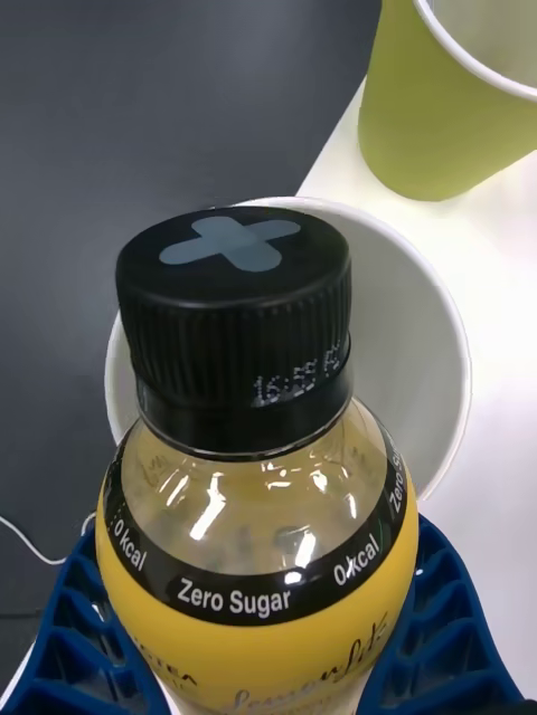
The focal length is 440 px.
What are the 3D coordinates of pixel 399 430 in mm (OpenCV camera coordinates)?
(95, 51, 314)

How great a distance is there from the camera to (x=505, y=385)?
1.568ft

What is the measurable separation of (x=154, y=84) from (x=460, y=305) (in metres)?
0.67

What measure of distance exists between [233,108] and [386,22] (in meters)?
0.54

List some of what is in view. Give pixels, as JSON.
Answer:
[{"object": "plastic bottle", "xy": [252, 504]}]

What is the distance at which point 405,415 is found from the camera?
31.3 cm

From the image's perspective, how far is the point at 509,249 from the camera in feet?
1.58

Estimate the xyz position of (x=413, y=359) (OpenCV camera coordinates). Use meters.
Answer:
(0.102, -0.001, 0.306)

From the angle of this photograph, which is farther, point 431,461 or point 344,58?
point 344,58

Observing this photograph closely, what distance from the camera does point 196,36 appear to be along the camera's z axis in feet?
2.52

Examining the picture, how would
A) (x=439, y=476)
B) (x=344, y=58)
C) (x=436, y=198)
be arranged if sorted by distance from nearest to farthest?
(x=439, y=476)
(x=436, y=198)
(x=344, y=58)

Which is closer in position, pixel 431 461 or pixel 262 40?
pixel 431 461

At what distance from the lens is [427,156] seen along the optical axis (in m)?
0.38

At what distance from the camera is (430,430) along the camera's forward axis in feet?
0.90

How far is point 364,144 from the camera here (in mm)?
454

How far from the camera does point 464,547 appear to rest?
1.550 feet

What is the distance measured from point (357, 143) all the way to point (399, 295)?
0.28 m

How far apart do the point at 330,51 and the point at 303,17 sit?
0.247 feet
